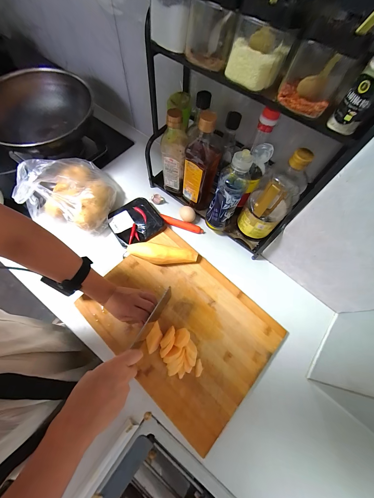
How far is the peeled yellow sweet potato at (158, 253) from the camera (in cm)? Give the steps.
Opposite edges: (126, 250), (197, 259)
True size ~ 18.3 cm
Apparent size = sqrt((197 - 126)**2 + (259 - 250)**2) = 72 px
Focal length ~ 200 px
Depth = focal length * true size / apparent size = 200 * 18.3 / 72 = 50.8 cm
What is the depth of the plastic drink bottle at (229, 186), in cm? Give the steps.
Opposite edges: (249, 150), (210, 228)
True size ~ 21.1 cm
Apparent size = sqrt((249 - 210)**2 + (228 - 150)**2) = 87 px
Depth = focal length * true size / apparent size = 200 * 21.1 / 87 = 48.5 cm
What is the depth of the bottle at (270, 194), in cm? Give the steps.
Opposite edges: (309, 149), (246, 237)
True size ~ 24.9 cm
Apparent size = sqrt((309 - 246)**2 + (237 - 149)**2) = 108 px
Depth = focal length * true size / apparent size = 200 * 24.9 / 108 = 46.1 cm
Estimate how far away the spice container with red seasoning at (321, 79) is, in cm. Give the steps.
Opposite edges: (330, 48), (296, 114)
True size ~ 10.1 cm
Apparent size = sqrt((330 - 296)**2 + (114 - 48)**2) = 74 px
Depth = focal length * true size / apparent size = 200 * 10.1 / 74 = 27.3 cm
